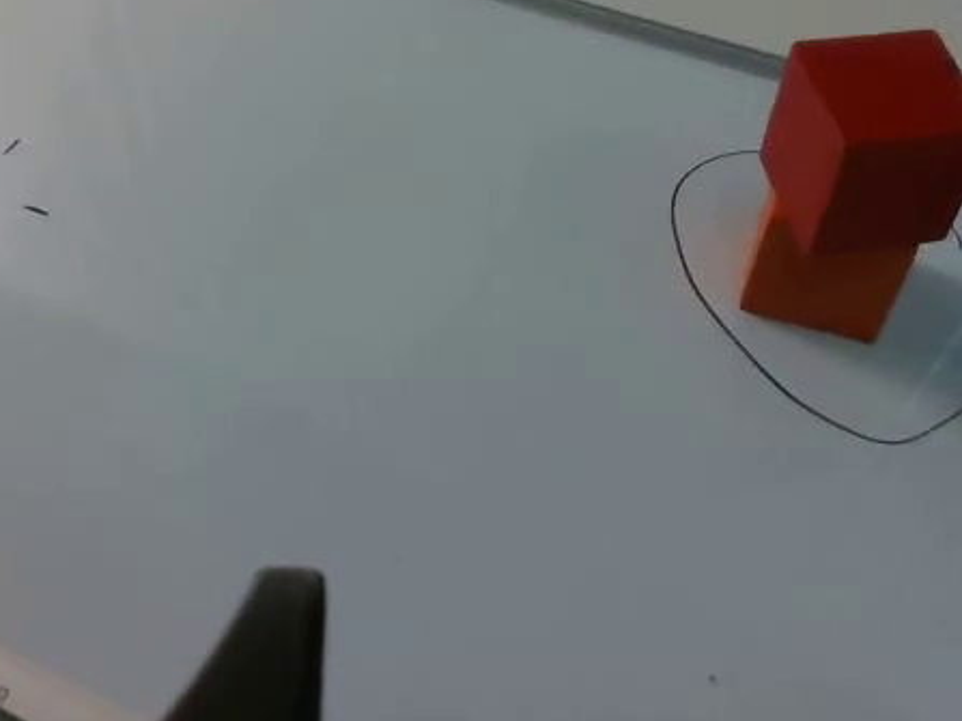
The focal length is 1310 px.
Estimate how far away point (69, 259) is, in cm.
51.4
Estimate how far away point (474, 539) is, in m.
0.43
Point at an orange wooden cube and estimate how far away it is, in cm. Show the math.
Location: (840, 295)
Edges: (754, 251), (894, 301)
Size in the image = √((894 − 754)² + (301 − 251)²) = 149 px
Actual size ≈ 5.0 cm
Depth = focal length × actual size / size in the image = 1310 × 5.0 / 149 = 44.0 cm
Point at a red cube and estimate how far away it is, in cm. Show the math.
Location: (879, 134)
Edges: (869, 37), (889, 247)
Size in the image = √((889 − 869)² + (247 − 37)²) = 211 px
Actual size ≈ 6.8 cm
Depth = focal length × actual size / size in the image = 1310 × 6.8 / 211 = 42.2 cm
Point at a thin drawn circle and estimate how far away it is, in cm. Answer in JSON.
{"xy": [887, 442], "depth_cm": 44.8}
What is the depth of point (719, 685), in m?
0.39
